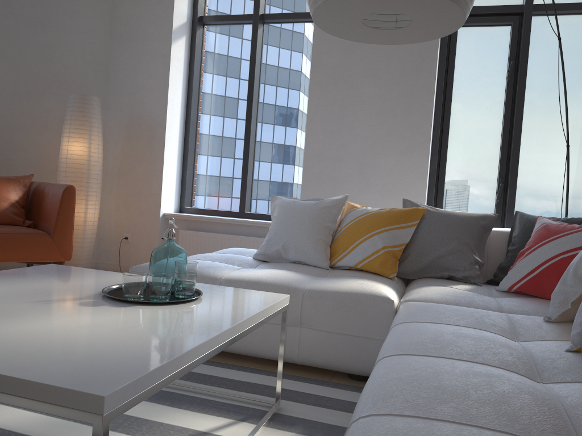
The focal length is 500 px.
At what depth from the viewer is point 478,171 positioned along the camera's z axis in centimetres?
422

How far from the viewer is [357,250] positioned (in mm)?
2786

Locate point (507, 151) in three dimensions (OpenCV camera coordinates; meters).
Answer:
(1.76, -0.54, 4.11)

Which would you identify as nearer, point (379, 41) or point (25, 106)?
point (379, 41)

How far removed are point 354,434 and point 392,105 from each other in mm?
3398

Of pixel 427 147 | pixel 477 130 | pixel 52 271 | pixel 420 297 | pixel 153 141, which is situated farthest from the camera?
pixel 153 141

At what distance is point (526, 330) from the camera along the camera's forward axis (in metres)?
1.70

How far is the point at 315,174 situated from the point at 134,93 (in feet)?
6.13

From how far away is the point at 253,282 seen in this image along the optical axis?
7.78 feet

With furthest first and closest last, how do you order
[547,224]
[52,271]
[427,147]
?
[427,147] > [547,224] > [52,271]

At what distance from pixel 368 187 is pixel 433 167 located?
0.63 meters

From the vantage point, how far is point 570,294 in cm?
177

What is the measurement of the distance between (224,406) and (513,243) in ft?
5.85

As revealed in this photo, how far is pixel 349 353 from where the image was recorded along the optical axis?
221 cm

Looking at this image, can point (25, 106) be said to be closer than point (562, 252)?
No

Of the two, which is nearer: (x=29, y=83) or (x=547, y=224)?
(x=547, y=224)

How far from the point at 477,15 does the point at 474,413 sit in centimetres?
402

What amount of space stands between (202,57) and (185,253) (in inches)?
142

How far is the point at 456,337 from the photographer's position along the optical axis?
1478mm

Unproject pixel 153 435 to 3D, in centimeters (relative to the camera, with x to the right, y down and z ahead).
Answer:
(-44, 70, 162)

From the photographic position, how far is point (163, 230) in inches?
182

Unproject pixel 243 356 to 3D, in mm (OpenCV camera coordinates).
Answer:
(-239, 697, 2538)

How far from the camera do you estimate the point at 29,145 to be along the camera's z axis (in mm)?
4427
